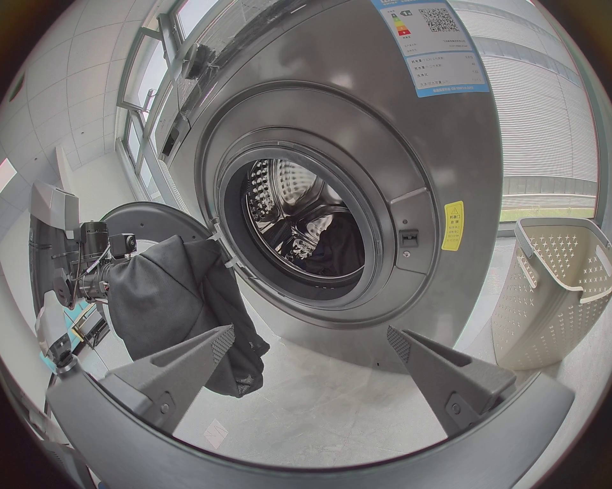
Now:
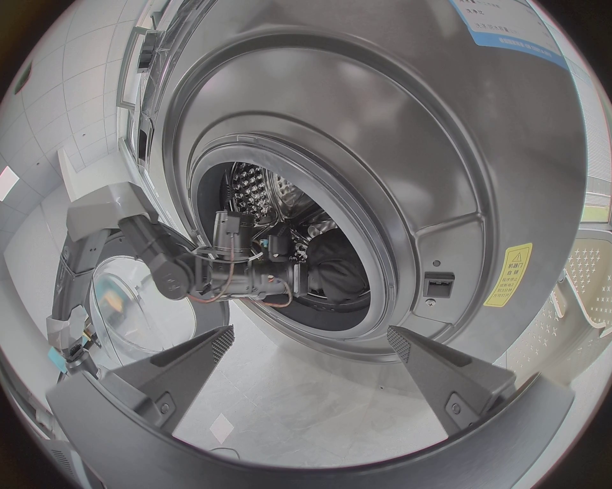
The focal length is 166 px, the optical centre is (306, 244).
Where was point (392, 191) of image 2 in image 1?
[371, 174]
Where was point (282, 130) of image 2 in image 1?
[307, 139]
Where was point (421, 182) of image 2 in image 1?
[388, 170]
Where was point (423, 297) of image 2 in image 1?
[401, 249]
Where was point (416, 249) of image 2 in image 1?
[391, 213]
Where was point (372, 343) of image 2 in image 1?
[368, 309]
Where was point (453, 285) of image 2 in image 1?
[418, 236]
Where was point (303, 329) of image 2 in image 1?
[307, 305]
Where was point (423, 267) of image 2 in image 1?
[397, 226]
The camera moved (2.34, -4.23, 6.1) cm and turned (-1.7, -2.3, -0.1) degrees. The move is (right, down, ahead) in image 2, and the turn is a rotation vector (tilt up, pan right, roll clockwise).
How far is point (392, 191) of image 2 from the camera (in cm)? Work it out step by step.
In image 1: (371, 174)
Lens distortion: too large to triangulate
Depth by eye ≈ 8.6 cm
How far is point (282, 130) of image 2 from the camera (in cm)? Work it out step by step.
In image 1: (307, 139)
Lens distortion: too large to triangulate
Depth by eye ≈ 9.6 cm
